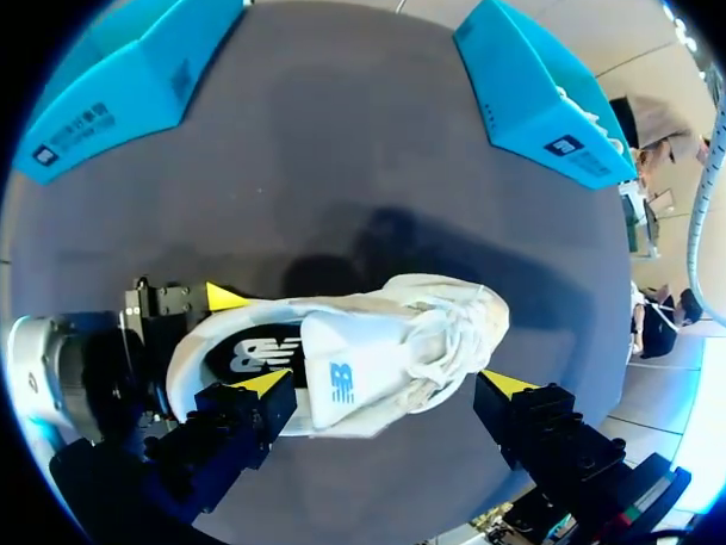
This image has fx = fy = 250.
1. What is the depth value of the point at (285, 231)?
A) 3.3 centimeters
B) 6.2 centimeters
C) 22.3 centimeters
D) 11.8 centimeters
C) 22.3 centimeters
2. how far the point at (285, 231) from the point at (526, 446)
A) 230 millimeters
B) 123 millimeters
A) 230 millimeters
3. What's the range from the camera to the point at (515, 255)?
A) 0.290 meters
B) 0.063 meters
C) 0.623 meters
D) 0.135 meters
A) 0.290 meters
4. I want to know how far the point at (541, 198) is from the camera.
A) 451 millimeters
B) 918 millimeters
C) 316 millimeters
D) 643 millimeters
C) 316 millimeters
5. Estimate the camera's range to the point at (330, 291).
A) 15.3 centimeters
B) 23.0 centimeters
B) 23.0 centimeters
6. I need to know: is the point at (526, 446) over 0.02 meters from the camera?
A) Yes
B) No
A) Yes
